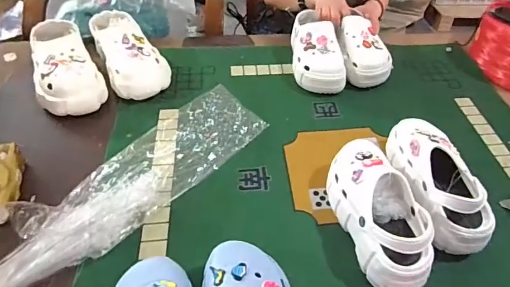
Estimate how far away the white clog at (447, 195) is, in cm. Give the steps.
Opposite edges: (406, 118), (478, 252)
Real size ≈ 25.2 cm
Size in pixels = √((478 − 406)² + (252 − 118)²) = 152 px
Focal length ≈ 410 px
Distance = focal length × real size / size in pixels = 410 × 25.2 / 152 = 68.0 cm
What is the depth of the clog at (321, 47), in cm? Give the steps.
Opposite edges: (313, 10), (319, 94)
Real size ≈ 19.6 cm
Size in pixels = √((319 − 313)² + (94 − 10)²) = 84 px
Distance = focal length × real size / size in pixels = 410 × 19.6 / 84 = 95.7 cm
